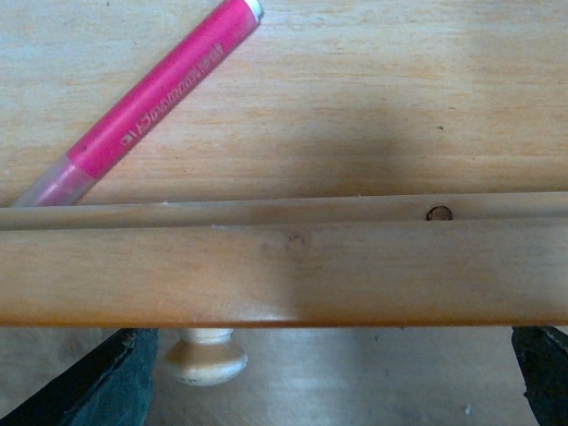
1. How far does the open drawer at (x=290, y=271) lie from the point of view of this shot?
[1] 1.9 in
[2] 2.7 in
2
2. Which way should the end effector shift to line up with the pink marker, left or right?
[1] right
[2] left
2
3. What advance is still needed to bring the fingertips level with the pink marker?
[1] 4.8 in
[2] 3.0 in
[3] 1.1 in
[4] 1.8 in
2
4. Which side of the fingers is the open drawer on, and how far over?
0.3 in to the left
